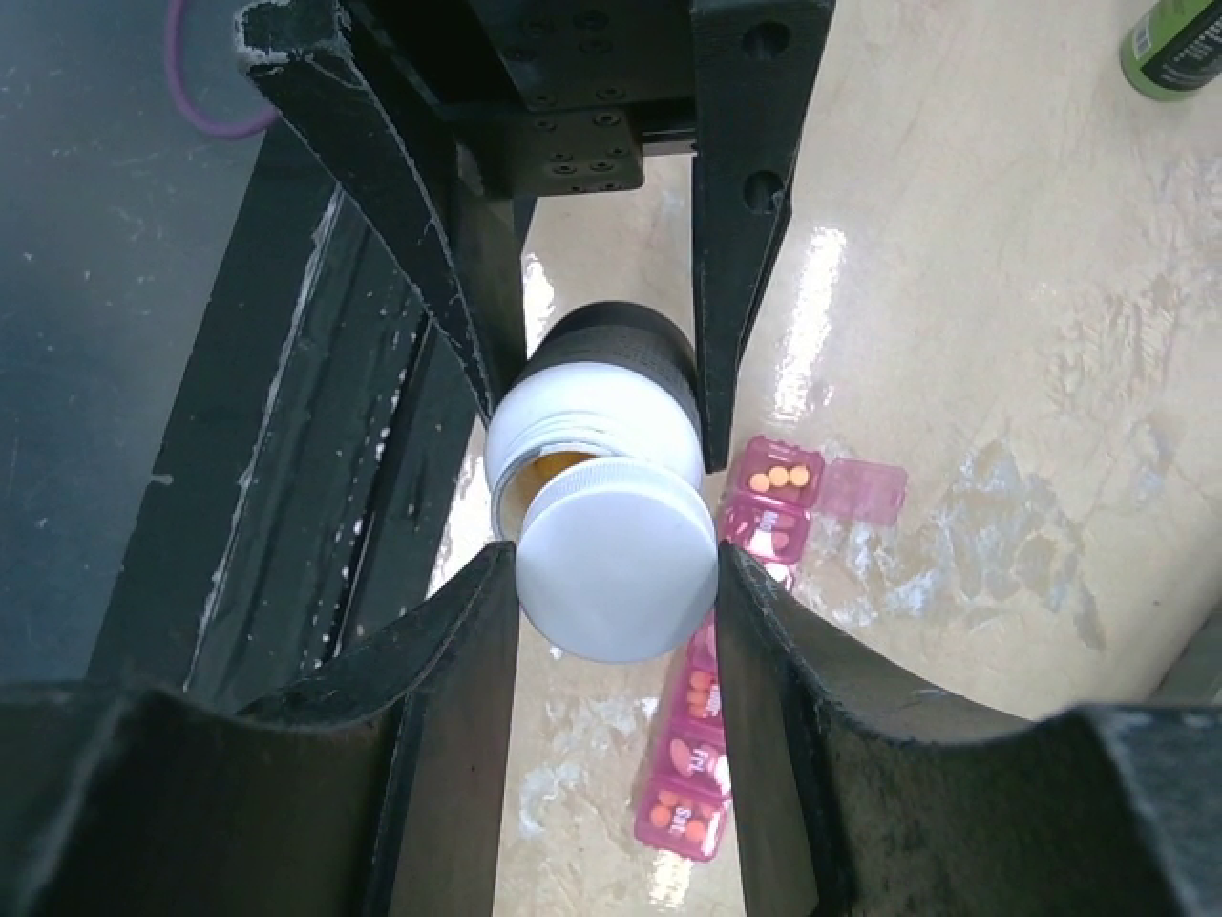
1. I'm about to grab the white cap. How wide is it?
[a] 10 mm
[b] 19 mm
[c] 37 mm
c
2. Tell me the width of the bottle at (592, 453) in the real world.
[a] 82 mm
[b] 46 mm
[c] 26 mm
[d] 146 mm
b
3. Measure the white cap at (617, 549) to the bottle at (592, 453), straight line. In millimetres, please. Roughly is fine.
23 mm
